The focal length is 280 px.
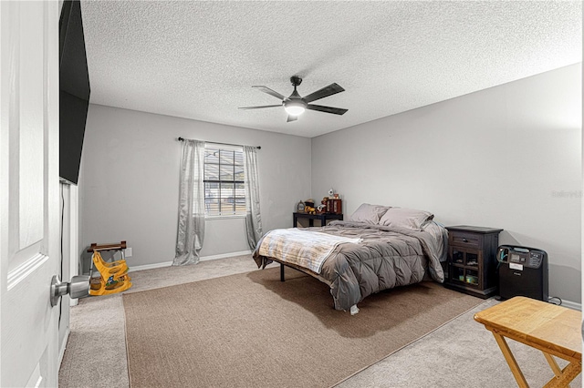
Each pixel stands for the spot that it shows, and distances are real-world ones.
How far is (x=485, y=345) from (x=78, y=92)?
3305 mm

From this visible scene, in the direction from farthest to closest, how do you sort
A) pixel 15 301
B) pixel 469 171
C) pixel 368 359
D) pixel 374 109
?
pixel 374 109 → pixel 469 171 → pixel 368 359 → pixel 15 301

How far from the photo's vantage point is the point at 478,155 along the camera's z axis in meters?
3.79

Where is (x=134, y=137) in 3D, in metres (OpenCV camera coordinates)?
(-2.51, -0.91, 4.53)

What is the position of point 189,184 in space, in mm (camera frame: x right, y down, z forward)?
(-1796, -168, 4973)

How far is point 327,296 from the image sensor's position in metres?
3.26

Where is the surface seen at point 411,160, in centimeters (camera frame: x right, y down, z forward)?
(193, -54, 461)

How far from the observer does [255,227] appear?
567cm

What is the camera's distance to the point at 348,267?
2.68 metres

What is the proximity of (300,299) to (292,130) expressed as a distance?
3.74 m

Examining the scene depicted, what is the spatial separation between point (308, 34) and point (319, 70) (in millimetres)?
701

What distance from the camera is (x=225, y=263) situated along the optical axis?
16.1 feet

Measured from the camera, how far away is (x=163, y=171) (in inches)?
188

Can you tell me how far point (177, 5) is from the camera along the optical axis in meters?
2.09

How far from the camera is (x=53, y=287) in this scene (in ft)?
2.21

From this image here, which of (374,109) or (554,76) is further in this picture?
(374,109)

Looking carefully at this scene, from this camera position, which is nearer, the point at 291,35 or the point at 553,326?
the point at 553,326

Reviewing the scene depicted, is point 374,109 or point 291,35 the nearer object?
point 291,35

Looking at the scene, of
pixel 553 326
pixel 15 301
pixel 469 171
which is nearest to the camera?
pixel 15 301

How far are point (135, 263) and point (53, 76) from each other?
4511 millimetres

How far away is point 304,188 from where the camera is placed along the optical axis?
21.5 ft

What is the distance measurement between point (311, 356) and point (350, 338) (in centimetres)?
42

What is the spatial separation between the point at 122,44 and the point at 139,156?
230cm
